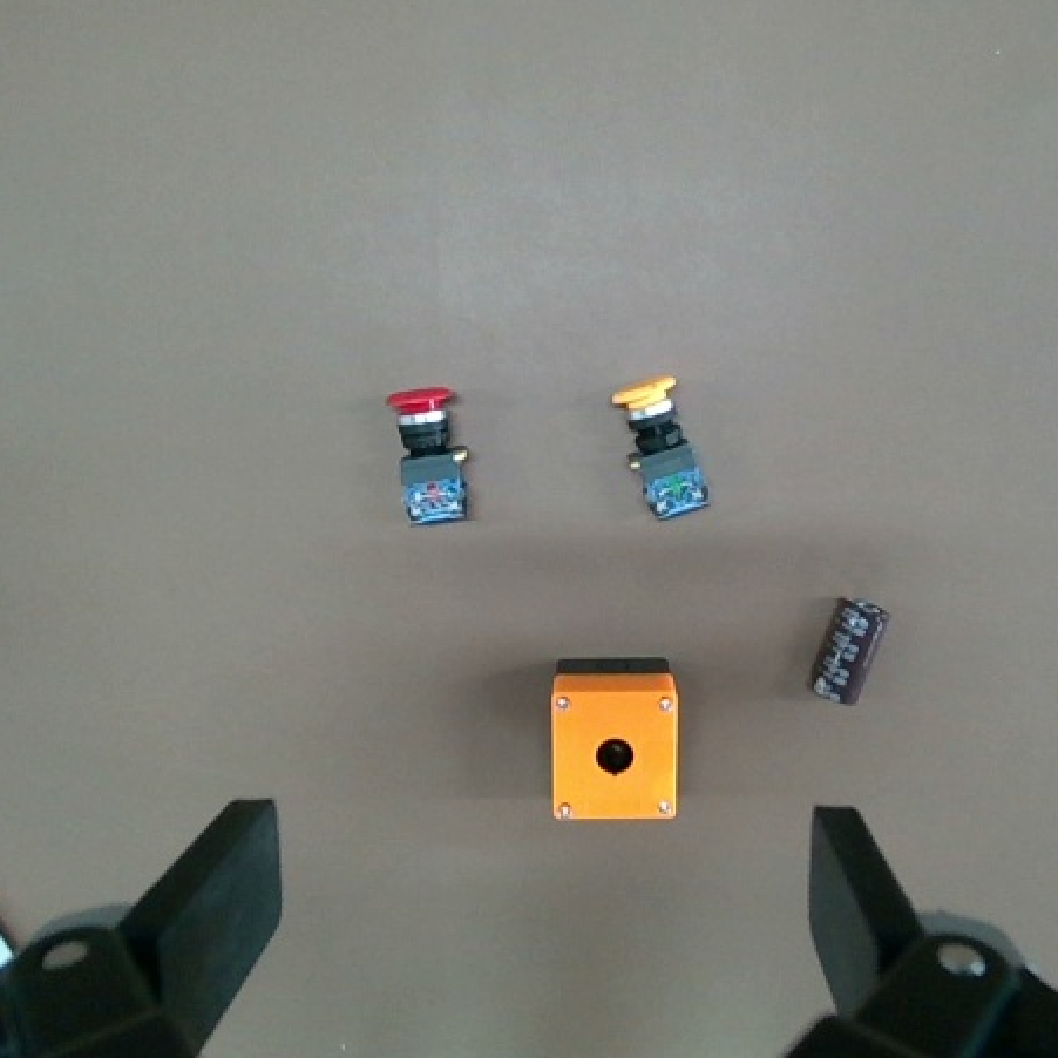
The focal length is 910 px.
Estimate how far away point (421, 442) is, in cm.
53.0
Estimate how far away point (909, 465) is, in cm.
56.3
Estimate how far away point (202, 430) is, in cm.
55.0
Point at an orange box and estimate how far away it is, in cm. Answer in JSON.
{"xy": [615, 707], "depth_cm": 52.0}
